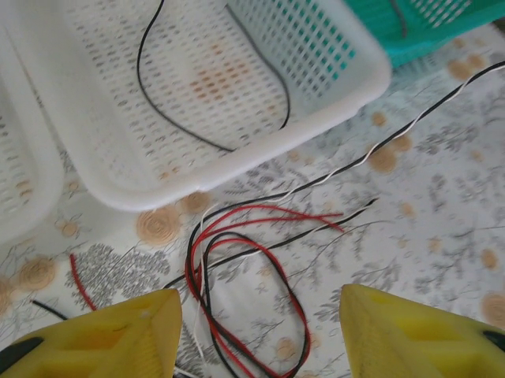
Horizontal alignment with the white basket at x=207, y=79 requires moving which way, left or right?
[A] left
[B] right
[A]

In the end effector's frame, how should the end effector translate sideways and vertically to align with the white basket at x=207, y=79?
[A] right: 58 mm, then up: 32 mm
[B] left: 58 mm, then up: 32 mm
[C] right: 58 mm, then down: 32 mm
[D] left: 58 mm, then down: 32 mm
[B]

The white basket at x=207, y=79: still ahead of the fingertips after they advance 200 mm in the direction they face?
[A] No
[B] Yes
[B]

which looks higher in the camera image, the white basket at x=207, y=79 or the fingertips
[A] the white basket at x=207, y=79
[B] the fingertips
[A]

